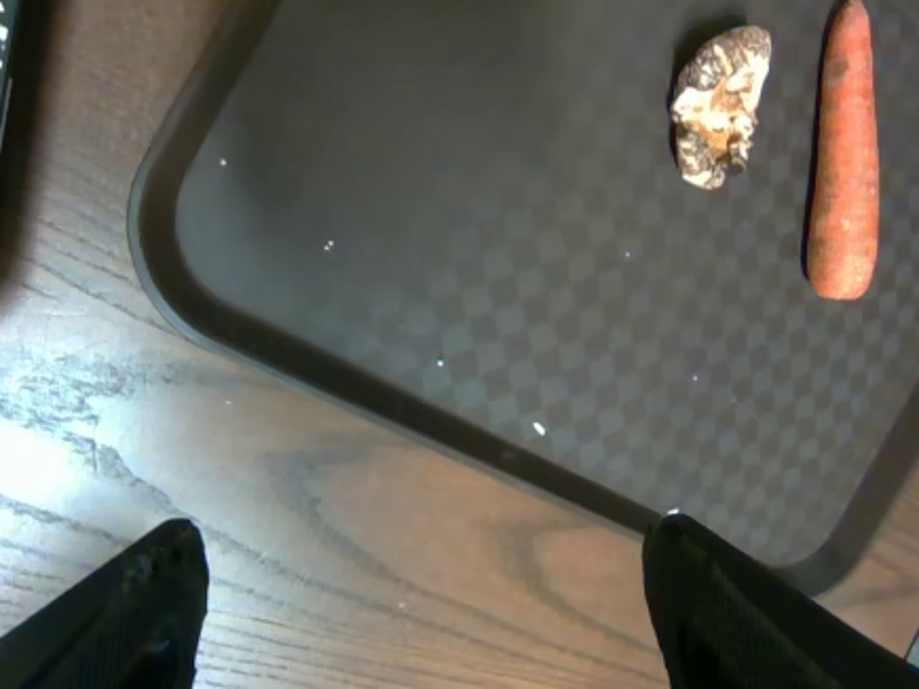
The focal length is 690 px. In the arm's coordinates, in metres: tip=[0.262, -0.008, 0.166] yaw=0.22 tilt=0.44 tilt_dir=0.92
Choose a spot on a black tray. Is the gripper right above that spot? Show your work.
Black tray: pixel (425, 231)
Spot straight below the gripper: (265, 320)
Gap right in the image: about 0.062 m
Gap up in the image: about 0.033 m
Image right, in the arm's axes = (cos(yaw), sin(yaw)) = (cos(0.22), sin(0.22)) = (0.976, 0.218)
Image up, in the arm's axes = (-sin(yaw), cos(yaw)) = (-0.218, 0.976)
Move = gap right * image right + gap up * image up = 0.062 * (0.976, 0.218) + 0.033 * (-0.218, 0.976) = (0.053, 0.046) m
Target = tip + move = (0.262, -0.008) + (0.053, 0.046) = (0.315, 0.038) m
Distance to move = sqrt(0.053^2 + 0.046^2) = 0.070 m
Lined up (within 0.02 m)? 0.070 >= 0.02, so no
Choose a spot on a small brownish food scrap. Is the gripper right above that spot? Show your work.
Small brownish food scrap: pixel (721, 83)
Spot straight below the gripper: (265, 320)
Gap right in the image: about 0.179 m
Gap up in the image: about 0.093 m
Image right, in the arm's axes = (cos(yaw), sin(yaw)) = (cos(0.22), sin(0.22)) = (0.976, 0.218)
Image up, in the arm's axes = (-sin(yaw), cos(yaw)) = (-0.218, 0.976)
Move = gap right * image right + gap up * image up = 0.179 * (0.976, 0.218) + 0.093 * (-0.218, 0.976) = (0.154, 0.130) m
Target = tip + move = (0.262, -0.008) + (0.154, 0.130) = (0.416, 0.122) m
Distance to move = sqrt(0.154^2 + 0.130^2) = 0.202 m
Lined up (within 0.02 m)? 0.202 >= 0.02, so no
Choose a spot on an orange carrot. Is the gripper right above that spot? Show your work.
Orange carrot: pixel (841, 235)
Spot straight below the gripper: (265, 320)
Gap right in the image: about 0.258 m
Gap up in the image: about 0.031 m
Image right, in the arm's axes = (cos(yaw), sin(yaw)) = (cos(0.22), sin(0.22)) = (0.976, 0.218)
Image up, in the arm's axes = (-sin(yaw), cos(yaw)) = (-0.218, 0.976)
Move = gap right * image right + gap up * image up = 0.258 * (0.976, 0.218) + 0.031 * (-0.218, 0.976) = (0.245, 0.086) m
Target = tip + move = (0.262, -0.008) + (0.245, 0.086) = (0.507, 0.078) m
Distance to move = sqrt(0.245^2 + 0.086^2) = 0.260 m
Lined up (within 0.02 m)? 0.260 >= 0.02, so no
